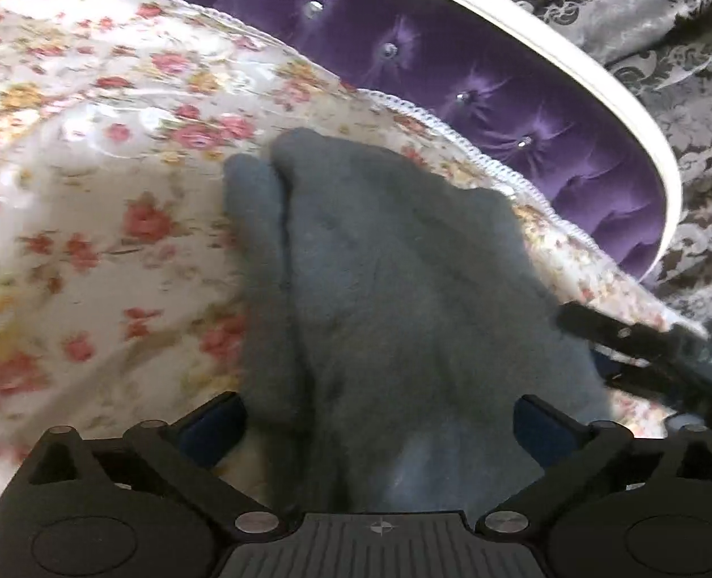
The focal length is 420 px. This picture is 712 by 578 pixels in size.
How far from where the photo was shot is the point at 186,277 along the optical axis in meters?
0.156

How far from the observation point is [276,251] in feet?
0.580

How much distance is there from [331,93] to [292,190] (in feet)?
0.508

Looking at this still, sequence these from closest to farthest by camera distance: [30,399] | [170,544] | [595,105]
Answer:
[170,544]
[30,399]
[595,105]

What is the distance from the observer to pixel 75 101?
167mm

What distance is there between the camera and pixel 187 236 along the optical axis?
6.62 inches

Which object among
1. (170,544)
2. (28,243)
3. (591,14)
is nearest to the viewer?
(170,544)

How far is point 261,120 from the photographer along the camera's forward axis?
25.0 centimetres

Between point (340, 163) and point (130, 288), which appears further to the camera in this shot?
point (340, 163)

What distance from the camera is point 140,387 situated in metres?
0.121

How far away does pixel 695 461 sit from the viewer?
0.066 m

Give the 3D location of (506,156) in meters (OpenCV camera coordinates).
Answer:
(0.171, -0.154, 0.450)

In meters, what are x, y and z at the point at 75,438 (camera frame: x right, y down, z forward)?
(-0.066, 0.034, 0.078)

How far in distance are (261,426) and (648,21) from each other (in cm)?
56.6

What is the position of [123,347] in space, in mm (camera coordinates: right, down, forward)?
(-78, 19, 125)

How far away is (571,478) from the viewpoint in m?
0.068

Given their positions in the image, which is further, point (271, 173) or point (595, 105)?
point (595, 105)

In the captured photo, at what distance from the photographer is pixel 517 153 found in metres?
0.448

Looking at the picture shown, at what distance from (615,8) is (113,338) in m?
0.552

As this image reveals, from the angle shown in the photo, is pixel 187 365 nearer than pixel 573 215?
Yes

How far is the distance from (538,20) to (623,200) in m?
0.276

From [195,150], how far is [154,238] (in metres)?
0.068

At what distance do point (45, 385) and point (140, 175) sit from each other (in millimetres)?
106
